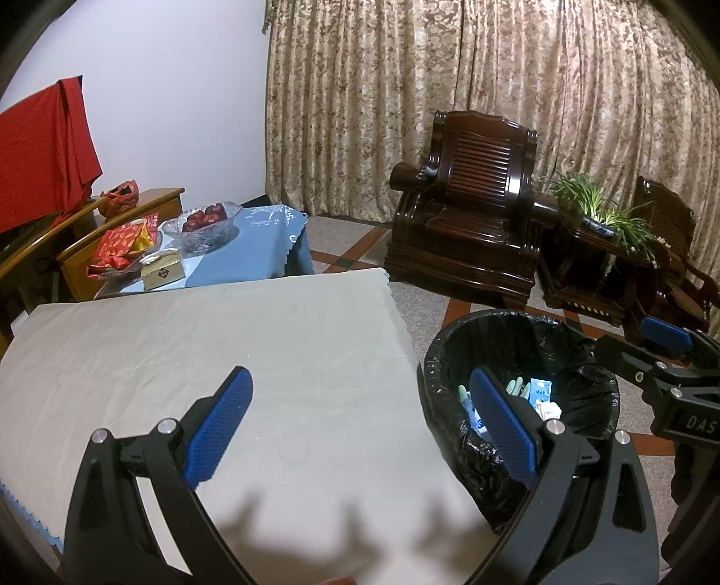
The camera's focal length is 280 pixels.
Prompt: Which has the larger depth value, the trash bin @ (x=578, y=367) or the point at (x=589, y=239)? Format: JSON
Response: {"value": "point at (x=589, y=239)"}

Prompt: distance camera the table @ (x=216, y=334)
[mm] Format: JSON
Response: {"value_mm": 446}

Prompt: At what distance from the camera does the point at (x=475, y=279) appear? [mm] Format: JSON
Response: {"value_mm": 1296}

Prompt: Need depth of the point at (x=304, y=236) from the camera. [mm] Format: JSON
Response: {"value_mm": 1179}

